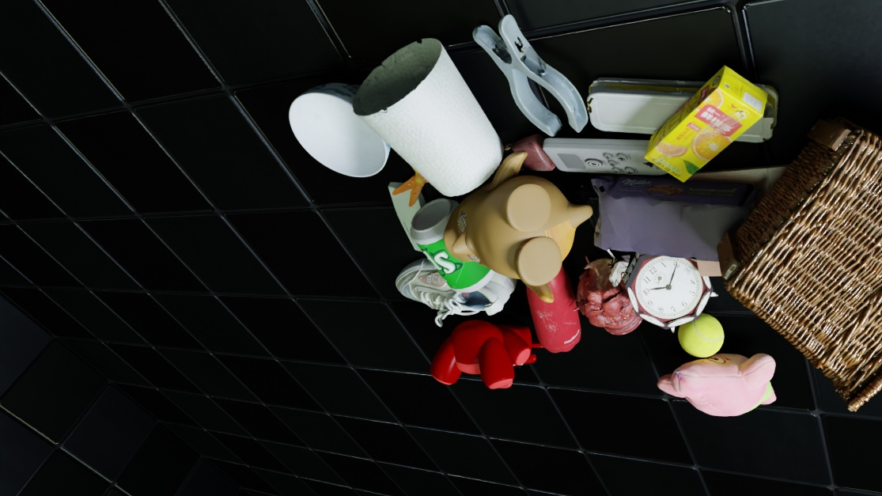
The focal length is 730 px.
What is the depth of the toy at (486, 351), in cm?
124.0
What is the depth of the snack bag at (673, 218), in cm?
89.4
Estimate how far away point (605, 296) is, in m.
1.024
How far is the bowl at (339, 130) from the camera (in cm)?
99.2
